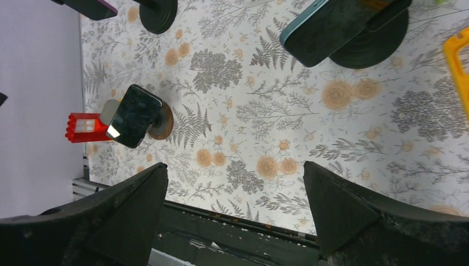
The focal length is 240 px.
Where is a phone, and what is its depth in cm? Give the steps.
Pixel: (140, 105)
Opposite edges: (117, 107), (150, 126)
Size in pixels = √((150 - 117)² + (126 - 107)²) = 38 px
Real size ≈ 7.3 cm
Distance from the camera = focal length × real size / size in pixels = 240 × 7.3 / 38 = 46.1 cm
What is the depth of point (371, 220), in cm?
7.4
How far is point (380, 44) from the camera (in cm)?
32.6
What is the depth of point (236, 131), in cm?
46.9
